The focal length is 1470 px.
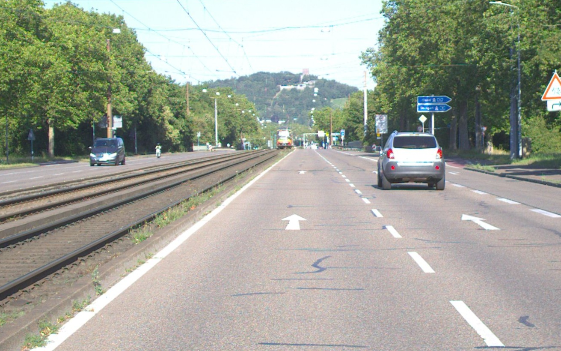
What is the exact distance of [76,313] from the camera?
12510 millimetres

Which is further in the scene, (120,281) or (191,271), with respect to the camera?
(191,271)

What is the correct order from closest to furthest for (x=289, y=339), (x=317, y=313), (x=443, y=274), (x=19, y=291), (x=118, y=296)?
(x=289, y=339) → (x=317, y=313) → (x=118, y=296) → (x=19, y=291) → (x=443, y=274)

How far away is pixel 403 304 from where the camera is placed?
1345 centimetres

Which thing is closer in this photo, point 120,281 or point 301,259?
point 120,281

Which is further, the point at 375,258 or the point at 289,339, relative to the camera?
the point at 375,258

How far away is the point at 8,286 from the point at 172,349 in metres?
6.24

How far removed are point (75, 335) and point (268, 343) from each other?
1.56 meters

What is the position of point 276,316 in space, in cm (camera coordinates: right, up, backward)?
(-3, -120, -1260)

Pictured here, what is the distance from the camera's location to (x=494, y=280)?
15722mm

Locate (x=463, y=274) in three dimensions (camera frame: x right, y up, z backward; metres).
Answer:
(2.04, -1.10, -16.33)

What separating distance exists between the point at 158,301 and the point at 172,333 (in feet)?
7.25

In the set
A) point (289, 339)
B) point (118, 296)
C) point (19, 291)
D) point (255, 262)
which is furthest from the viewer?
point (255, 262)

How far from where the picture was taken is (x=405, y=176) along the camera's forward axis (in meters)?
41.9

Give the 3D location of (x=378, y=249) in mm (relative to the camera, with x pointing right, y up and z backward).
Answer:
(1327, -999, -19897)

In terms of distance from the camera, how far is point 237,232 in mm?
23494

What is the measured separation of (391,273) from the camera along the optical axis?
54.5 ft

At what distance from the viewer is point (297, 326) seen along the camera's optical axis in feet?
39.0

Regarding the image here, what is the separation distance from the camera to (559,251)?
19.7 m

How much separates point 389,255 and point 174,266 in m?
3.13

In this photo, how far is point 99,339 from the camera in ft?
36.9

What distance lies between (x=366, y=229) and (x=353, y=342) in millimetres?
13519

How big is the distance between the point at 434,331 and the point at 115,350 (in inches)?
103
